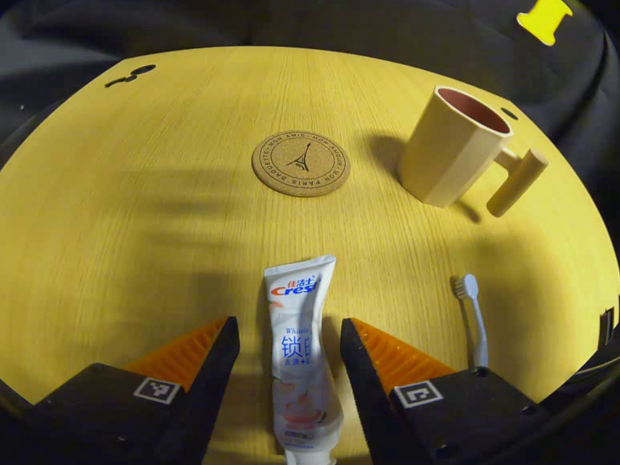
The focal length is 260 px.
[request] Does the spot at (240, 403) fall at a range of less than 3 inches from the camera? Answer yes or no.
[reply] no
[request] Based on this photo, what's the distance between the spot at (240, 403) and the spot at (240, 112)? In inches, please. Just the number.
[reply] 12.2
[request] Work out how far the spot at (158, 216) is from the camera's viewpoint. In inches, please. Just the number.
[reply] 6.8
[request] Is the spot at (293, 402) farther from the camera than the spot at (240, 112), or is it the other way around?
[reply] spot at (240, 112)
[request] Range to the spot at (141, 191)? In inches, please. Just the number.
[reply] 7.1
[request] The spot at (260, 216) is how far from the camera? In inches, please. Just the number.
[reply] 7.4
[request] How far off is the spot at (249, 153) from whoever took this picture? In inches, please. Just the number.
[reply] 8.8
